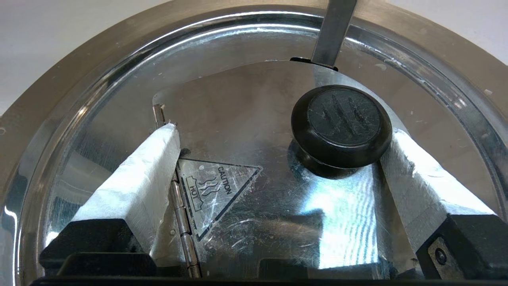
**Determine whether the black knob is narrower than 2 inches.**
Yes.

